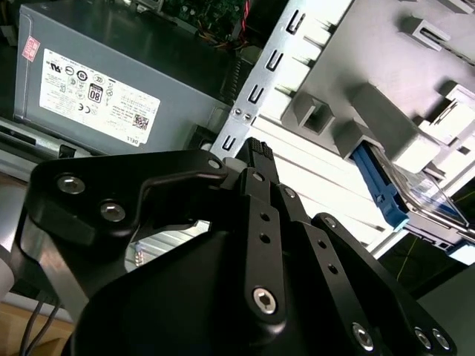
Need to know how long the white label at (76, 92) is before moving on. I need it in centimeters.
7.8cm.

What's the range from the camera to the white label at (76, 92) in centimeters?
19.8cm.

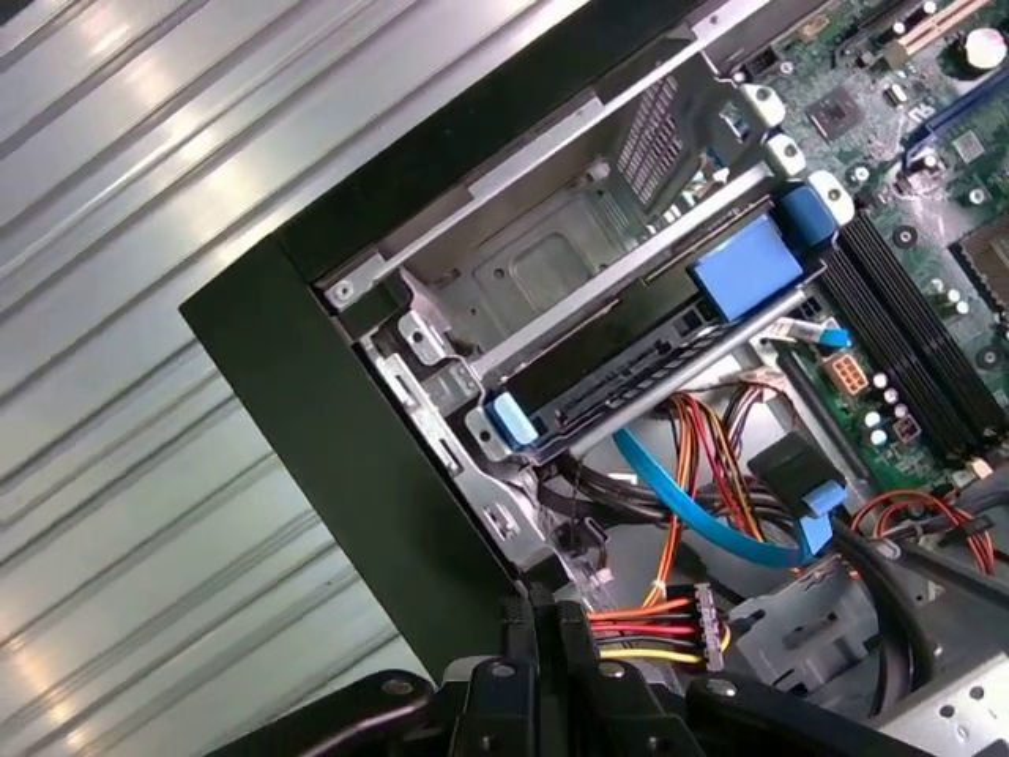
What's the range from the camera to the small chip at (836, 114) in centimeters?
32.1cm.

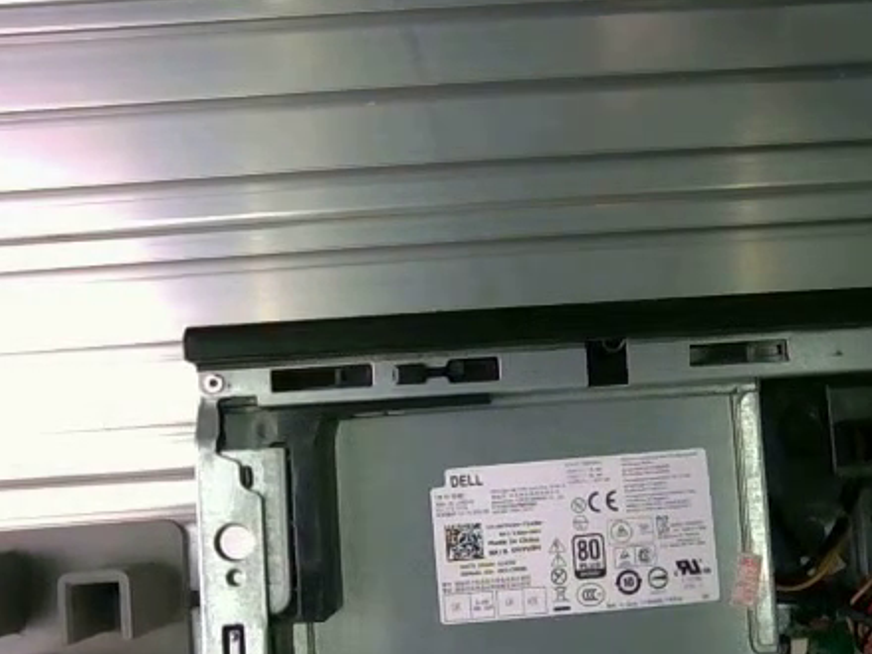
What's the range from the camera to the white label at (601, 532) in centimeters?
21.7cm.

